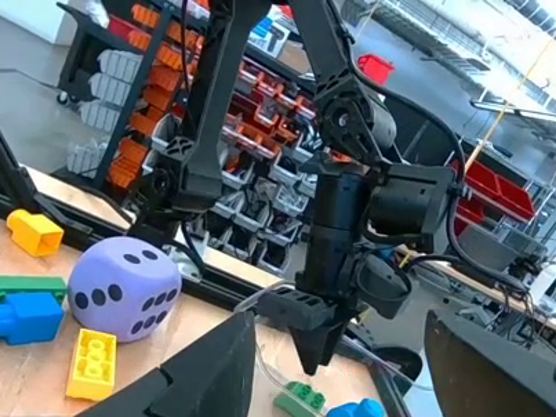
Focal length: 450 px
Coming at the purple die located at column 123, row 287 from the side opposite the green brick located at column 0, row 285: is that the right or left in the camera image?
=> Right.
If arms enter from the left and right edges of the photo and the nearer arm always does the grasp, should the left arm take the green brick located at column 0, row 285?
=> Yes.
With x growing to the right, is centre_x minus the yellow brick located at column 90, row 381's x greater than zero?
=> Yes.
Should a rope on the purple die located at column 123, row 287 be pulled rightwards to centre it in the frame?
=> Yes.
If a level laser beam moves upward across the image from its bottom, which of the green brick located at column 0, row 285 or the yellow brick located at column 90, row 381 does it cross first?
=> The yellow brick.
